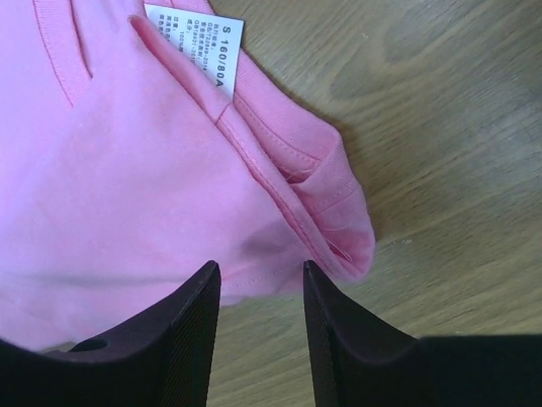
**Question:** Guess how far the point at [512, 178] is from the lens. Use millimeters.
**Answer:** 142

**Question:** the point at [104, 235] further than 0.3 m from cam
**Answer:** No

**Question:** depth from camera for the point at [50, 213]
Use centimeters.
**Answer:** 19.9

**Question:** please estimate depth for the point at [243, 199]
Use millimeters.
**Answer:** 166

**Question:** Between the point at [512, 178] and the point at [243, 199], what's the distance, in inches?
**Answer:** 4.0

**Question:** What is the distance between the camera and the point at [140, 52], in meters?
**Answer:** 0.154

